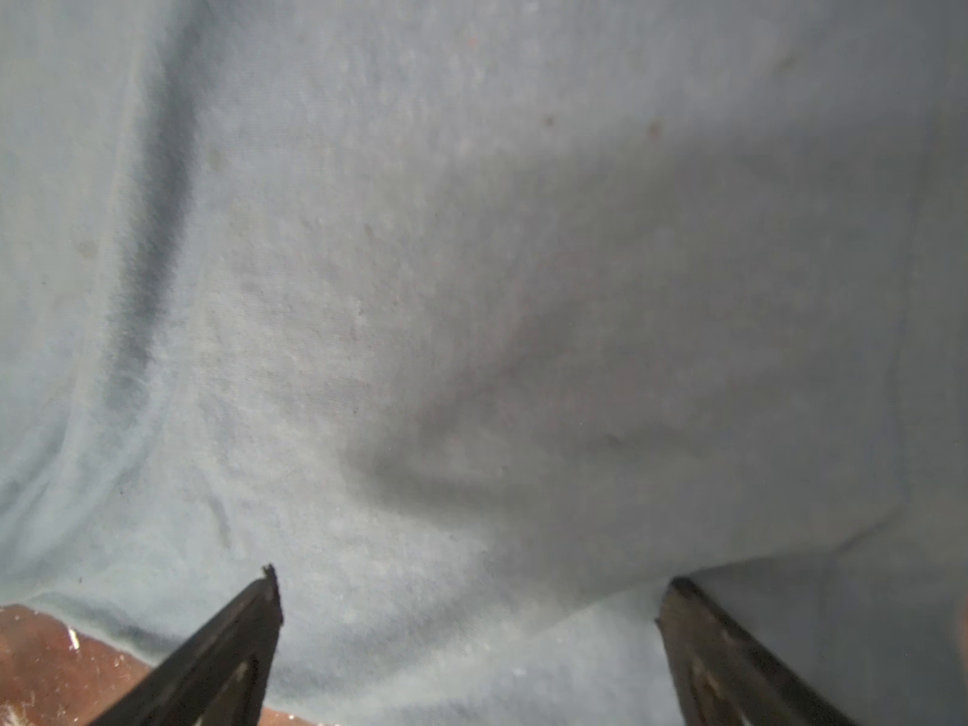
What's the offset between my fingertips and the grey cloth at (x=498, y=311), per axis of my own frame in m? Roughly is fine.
right: 0.01, then up: 0.05, then forward: 0.03
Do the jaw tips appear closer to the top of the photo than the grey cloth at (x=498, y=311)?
no
